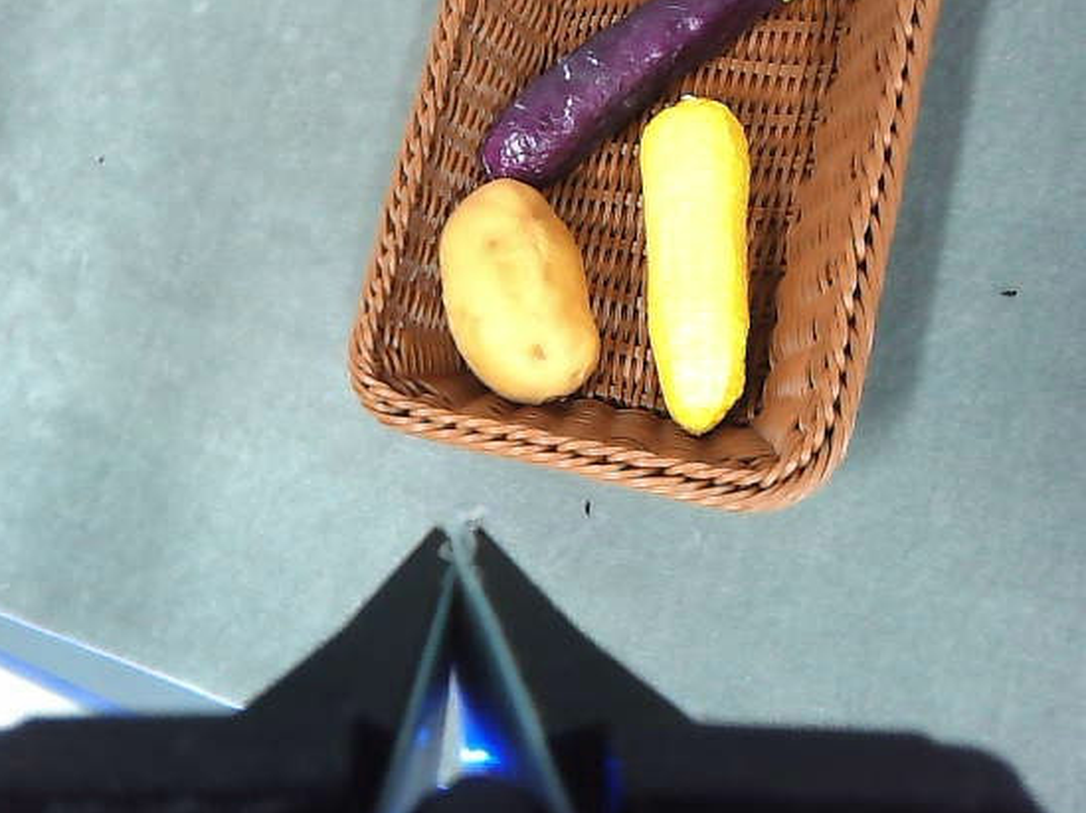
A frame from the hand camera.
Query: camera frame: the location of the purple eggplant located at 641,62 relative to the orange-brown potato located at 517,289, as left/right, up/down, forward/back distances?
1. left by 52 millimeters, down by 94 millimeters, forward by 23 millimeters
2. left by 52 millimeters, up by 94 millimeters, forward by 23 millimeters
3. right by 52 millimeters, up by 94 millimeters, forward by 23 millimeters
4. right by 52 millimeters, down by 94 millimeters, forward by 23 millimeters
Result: 3
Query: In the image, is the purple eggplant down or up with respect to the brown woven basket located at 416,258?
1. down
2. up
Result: 2
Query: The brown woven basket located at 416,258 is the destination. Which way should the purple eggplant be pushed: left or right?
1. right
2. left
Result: 2
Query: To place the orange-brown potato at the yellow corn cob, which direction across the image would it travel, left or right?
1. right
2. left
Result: 1
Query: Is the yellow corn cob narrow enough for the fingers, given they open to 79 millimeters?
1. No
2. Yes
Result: 2
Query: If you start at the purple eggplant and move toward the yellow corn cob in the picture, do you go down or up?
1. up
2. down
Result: 2
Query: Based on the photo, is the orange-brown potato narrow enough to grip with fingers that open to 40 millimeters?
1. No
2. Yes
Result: 1
